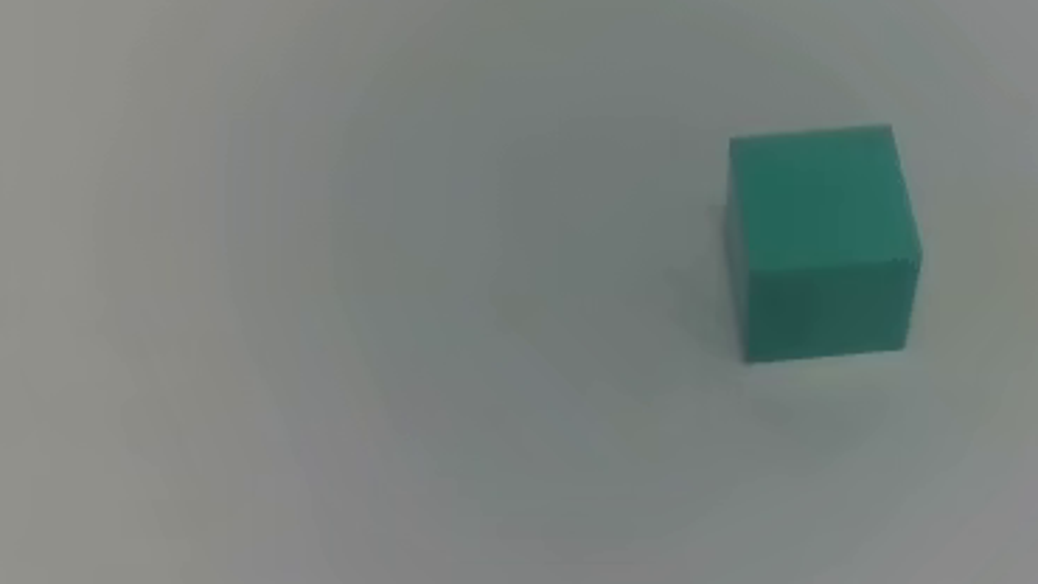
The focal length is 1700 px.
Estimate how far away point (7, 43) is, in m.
0.49
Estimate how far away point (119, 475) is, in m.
0.41
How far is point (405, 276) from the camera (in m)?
0.44
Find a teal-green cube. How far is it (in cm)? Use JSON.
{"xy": [826, 242], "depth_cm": 39.5}
